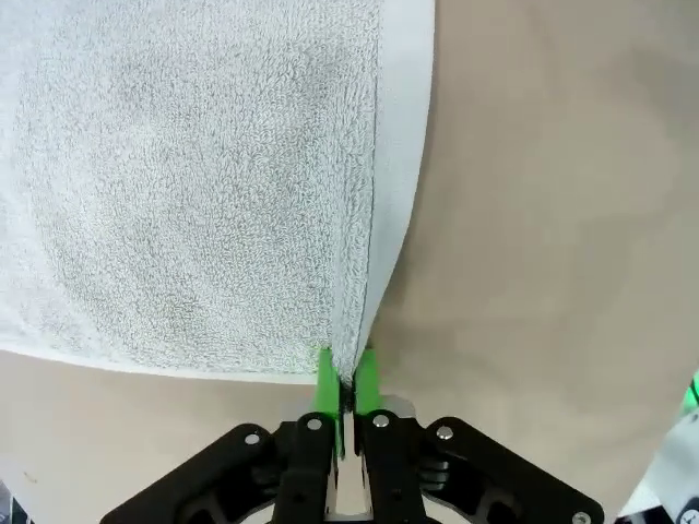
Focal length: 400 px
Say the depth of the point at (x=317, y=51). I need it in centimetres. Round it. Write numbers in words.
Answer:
Twelve centimetres
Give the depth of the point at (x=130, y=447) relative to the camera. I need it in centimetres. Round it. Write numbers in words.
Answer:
Nineteen centimetres
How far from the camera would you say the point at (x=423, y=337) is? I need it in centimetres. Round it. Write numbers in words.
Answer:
Fifteen centimetres
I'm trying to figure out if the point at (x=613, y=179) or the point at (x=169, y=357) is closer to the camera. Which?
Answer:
The point at (x=613, y=179)
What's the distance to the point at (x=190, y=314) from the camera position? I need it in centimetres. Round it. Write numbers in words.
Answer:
Fifteen centimetres
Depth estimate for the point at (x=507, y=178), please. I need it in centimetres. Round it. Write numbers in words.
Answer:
Twelve centimetres
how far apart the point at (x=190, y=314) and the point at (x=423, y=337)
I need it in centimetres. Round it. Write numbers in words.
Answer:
Nine centimetres
